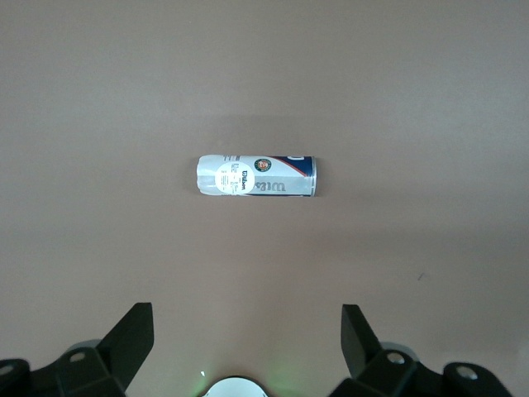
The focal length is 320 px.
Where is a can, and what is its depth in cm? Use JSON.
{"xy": [223, 175], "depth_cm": 56.7}
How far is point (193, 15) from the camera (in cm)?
57.8
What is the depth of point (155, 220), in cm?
64.9
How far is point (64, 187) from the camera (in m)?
0.635
